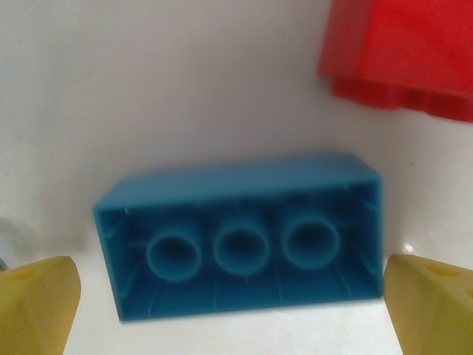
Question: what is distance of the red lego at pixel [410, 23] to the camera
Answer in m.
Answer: It's roughly 0.057 metres from the lens.

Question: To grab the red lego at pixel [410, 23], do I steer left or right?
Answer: For the red lego at pixel [410, 23], it's right.

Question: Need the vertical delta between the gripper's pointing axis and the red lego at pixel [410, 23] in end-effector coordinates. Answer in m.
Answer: Roughly 0.066 metres up.

